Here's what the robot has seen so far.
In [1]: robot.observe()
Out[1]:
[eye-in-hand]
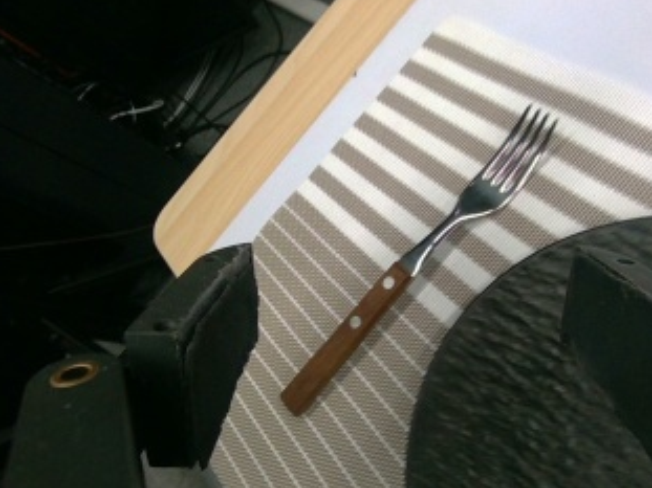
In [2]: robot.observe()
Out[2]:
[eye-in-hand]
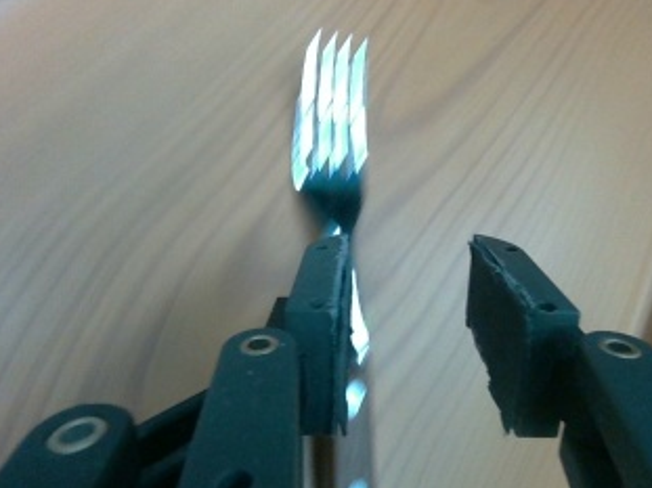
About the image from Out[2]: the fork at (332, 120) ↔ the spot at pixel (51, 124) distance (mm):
88
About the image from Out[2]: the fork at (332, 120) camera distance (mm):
166
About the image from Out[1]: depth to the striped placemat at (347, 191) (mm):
287
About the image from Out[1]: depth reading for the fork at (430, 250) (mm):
238
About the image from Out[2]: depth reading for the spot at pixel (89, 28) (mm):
154
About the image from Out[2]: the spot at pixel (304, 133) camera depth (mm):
162
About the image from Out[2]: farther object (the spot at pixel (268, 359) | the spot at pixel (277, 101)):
spot at pixel (277, 101)
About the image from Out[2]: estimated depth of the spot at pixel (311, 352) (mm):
76
